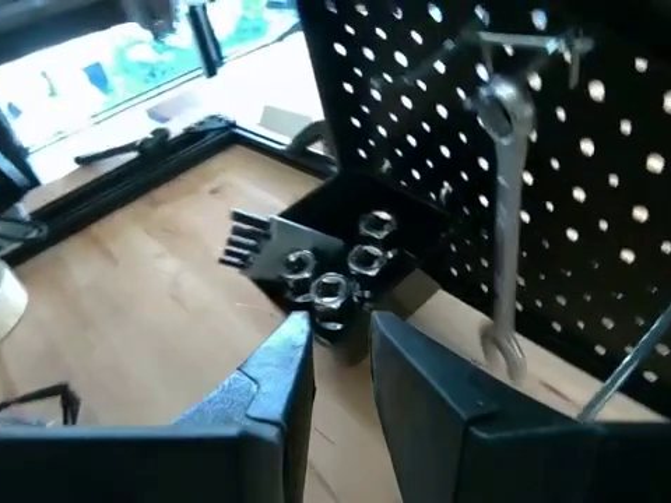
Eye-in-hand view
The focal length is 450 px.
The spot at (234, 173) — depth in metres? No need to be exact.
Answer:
0.58
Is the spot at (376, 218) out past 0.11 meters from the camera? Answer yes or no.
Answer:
yes
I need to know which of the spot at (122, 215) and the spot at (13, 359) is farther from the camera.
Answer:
spot at (122, 215)
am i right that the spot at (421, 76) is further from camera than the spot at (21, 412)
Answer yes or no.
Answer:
no
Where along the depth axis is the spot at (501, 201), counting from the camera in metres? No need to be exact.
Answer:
0.24
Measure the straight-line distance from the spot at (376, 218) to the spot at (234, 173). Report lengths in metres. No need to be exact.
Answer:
0.35
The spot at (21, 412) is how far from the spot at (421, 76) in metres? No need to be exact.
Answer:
0.38
